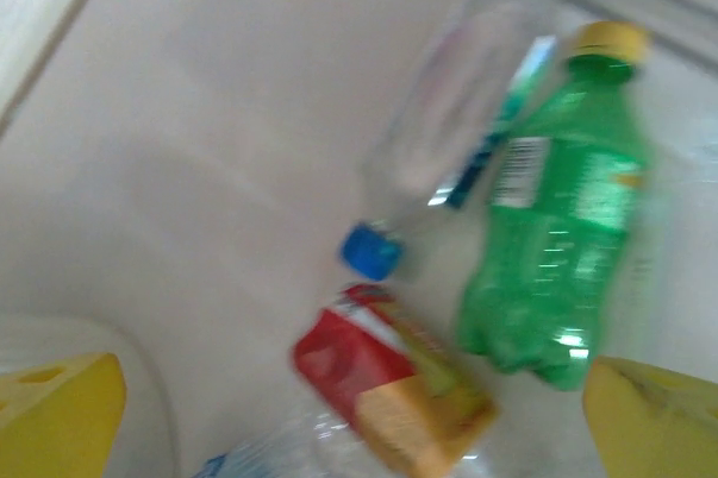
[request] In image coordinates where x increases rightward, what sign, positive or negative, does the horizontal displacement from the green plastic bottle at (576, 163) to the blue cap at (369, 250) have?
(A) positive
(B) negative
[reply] B
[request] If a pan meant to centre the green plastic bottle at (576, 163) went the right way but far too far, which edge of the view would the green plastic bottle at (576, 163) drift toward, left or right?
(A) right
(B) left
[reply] B
